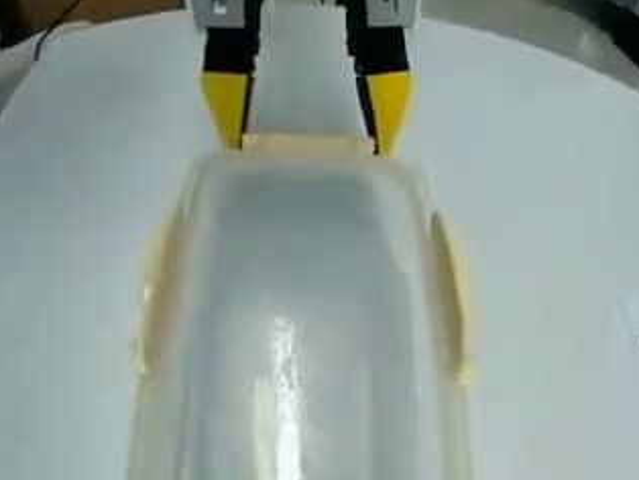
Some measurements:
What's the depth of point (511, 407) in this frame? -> The range from the camera to point (511, 407) is 22.7 centimeters.
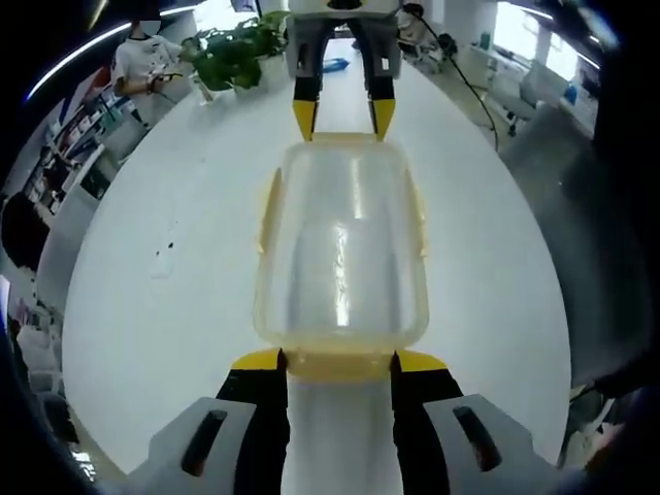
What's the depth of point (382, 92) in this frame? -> The range from the camera to point (382, 92) is 15.8 centimeters.
